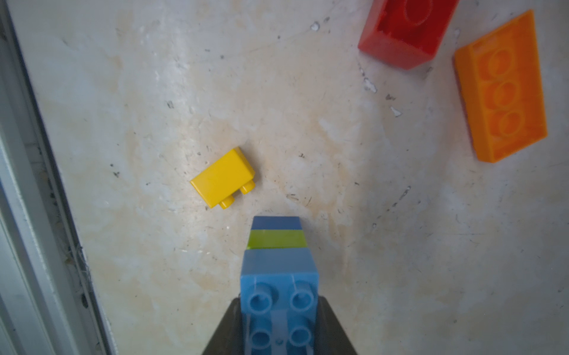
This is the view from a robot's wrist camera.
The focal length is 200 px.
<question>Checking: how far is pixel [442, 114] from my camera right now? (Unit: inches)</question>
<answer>4.8</answer>
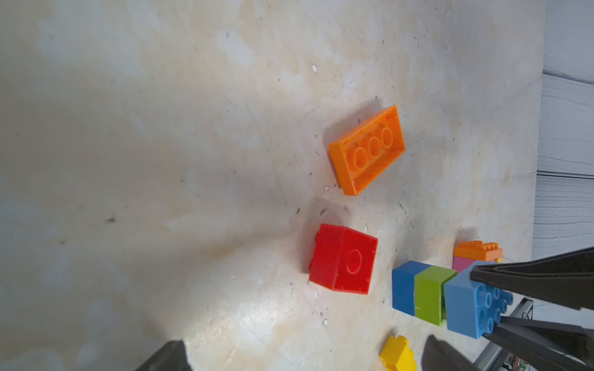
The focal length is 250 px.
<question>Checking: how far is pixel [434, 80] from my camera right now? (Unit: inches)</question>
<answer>9.4</answer>
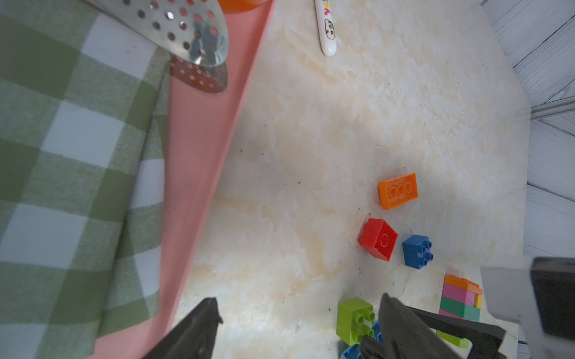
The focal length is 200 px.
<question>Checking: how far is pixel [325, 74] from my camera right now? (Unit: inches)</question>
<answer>8.0</answer>
